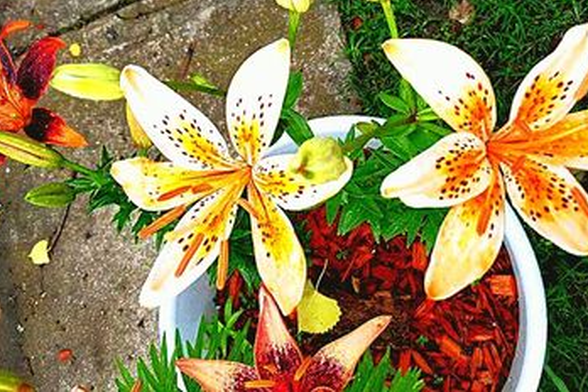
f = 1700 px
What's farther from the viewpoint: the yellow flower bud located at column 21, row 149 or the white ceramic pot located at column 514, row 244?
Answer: the white ceramic pot
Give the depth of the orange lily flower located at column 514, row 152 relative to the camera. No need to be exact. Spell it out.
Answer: three feet
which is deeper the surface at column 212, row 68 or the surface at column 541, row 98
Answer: the surface at column 212, row 68
